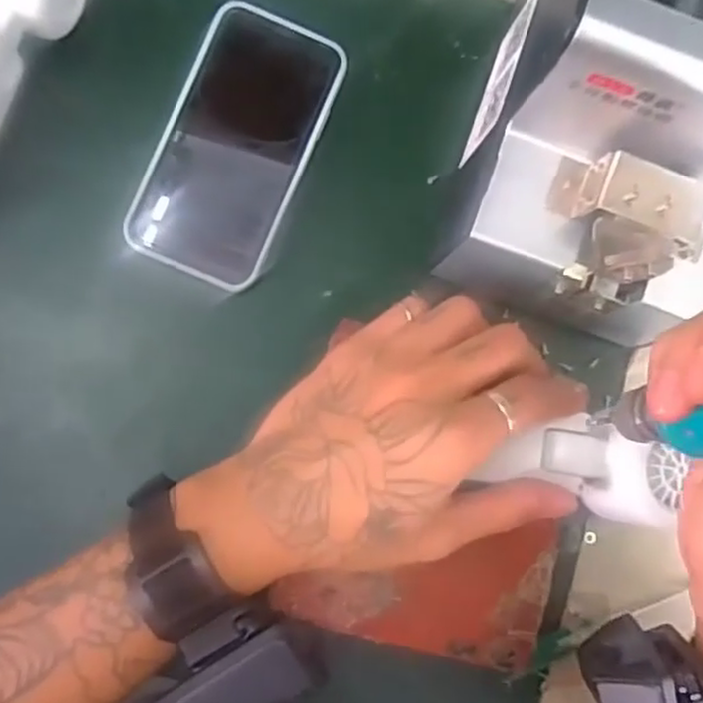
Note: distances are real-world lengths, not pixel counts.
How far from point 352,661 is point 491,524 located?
117 millimetres

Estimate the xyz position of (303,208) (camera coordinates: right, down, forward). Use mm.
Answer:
(-27, -74, 369)

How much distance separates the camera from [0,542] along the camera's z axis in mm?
338

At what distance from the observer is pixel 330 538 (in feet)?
0.899

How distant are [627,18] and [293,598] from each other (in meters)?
0.267

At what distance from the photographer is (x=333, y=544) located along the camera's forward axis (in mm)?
275

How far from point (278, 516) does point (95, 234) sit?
184 millimetres

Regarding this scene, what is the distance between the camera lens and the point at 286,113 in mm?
371

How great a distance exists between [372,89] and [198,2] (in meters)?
0.103

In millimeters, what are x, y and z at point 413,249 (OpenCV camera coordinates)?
(32, -54, 383)

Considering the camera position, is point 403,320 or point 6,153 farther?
point 6,153

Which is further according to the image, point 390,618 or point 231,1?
point 231,1

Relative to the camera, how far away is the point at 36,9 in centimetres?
33.4

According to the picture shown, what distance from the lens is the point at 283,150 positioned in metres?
0.370

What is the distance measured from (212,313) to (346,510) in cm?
13.6

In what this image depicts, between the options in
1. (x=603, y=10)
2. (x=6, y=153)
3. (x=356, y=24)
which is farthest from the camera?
(x=356, y=24)

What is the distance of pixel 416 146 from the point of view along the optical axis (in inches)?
15.36

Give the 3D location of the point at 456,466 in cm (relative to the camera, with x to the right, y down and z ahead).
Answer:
(4.0, 4.6, 26.9)

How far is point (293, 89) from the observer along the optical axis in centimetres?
37.3

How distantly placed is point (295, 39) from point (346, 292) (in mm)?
135

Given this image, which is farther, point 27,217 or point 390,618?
point 27,217

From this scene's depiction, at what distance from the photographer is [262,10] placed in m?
0.376

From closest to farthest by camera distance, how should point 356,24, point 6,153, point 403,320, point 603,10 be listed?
point 603,10
point 403,320
point 6,153
point 356,24
